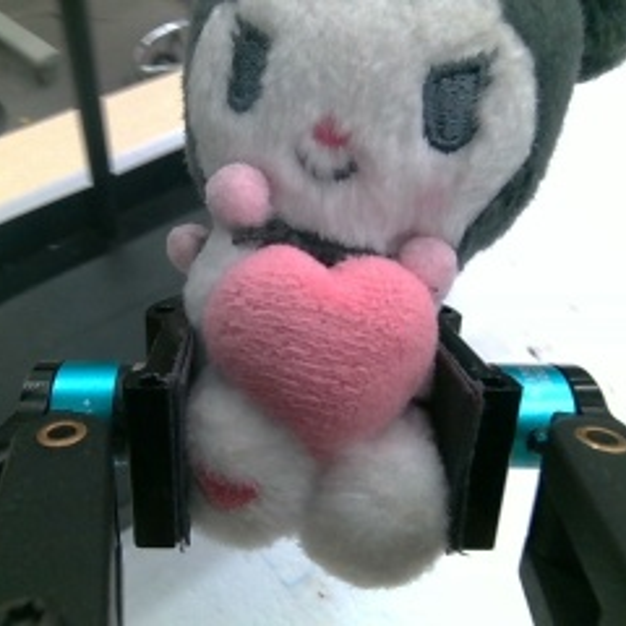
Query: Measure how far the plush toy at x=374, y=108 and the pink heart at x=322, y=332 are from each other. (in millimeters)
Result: 32 mm
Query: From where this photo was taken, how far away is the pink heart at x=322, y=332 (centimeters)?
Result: 7.6 cm
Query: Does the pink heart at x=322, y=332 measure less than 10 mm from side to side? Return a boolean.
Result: false
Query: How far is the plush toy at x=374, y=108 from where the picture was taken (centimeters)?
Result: 7.8 cm
